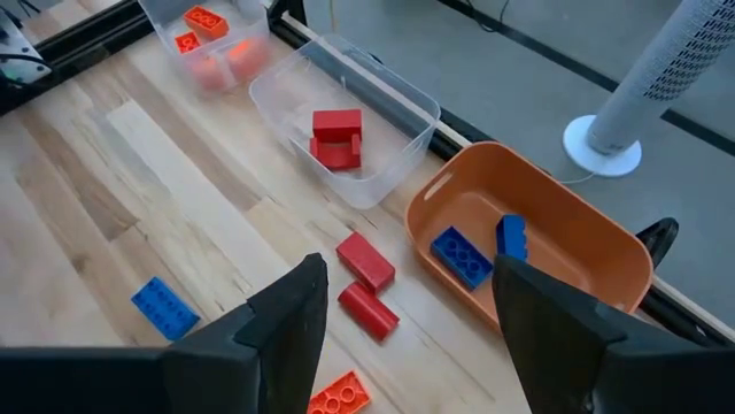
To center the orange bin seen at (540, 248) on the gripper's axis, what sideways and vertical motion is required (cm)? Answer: Shift 17.4 cm to the right and 12.8 cm down.
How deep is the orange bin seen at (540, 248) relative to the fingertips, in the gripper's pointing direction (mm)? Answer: 274 mm ahead.
